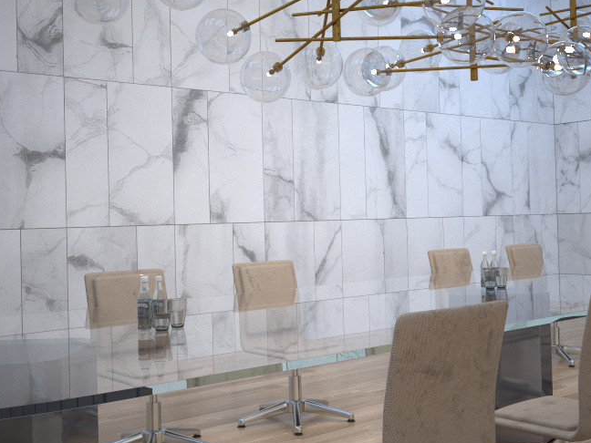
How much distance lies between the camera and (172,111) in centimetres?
739

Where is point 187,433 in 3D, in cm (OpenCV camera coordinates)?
(-62, 122, 474)

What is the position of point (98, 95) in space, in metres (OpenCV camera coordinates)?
(-1.67, -1.08, 6.96)

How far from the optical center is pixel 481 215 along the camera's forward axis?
10060 mm

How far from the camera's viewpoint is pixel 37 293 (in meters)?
6.63

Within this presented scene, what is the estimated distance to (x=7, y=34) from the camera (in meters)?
6.50

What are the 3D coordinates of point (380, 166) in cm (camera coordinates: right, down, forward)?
(96, -62, 900)

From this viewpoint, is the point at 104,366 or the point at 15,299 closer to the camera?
the point at 104,366

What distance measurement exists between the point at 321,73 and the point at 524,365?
196 centimetres

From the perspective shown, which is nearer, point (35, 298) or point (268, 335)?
point (268, 335)

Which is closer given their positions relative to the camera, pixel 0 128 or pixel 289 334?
pixel 289 334

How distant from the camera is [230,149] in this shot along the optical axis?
7.77 metres

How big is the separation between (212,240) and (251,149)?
0.99 meters

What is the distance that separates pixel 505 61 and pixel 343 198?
4699mm

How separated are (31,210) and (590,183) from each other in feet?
24.0

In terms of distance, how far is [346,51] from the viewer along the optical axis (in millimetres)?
8704

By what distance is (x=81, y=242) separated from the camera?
685 centimetres

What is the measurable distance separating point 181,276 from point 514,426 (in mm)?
4682

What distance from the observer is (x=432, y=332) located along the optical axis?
2.32m

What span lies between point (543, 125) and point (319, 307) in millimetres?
7903

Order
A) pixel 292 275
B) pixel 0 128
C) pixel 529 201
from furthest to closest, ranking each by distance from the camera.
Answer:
1. pixel 529 201
2. pixel 0 128
3. pixel 292 275

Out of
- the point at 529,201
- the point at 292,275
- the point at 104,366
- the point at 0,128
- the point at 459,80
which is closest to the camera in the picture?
the point at 104,366

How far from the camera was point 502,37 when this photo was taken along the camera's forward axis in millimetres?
3948
